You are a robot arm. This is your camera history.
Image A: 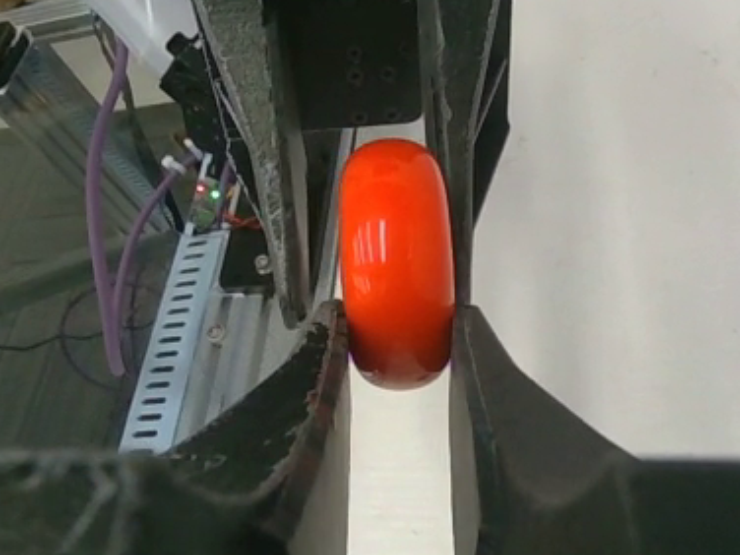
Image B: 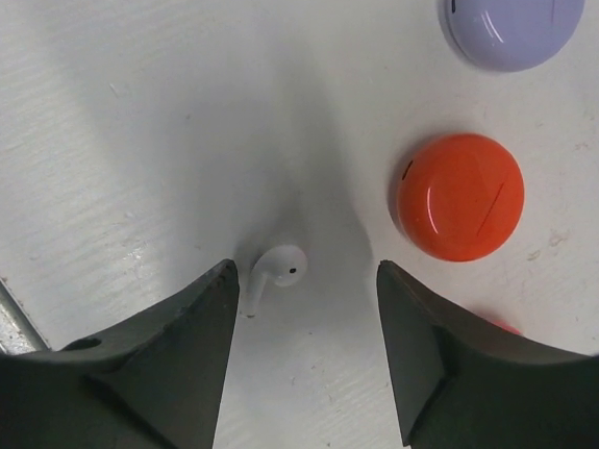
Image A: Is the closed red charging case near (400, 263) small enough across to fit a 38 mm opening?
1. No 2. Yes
2.

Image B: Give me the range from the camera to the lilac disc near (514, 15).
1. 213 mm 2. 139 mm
2.

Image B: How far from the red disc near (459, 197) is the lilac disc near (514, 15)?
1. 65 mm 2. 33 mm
1.

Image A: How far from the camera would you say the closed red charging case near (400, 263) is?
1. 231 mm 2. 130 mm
2.

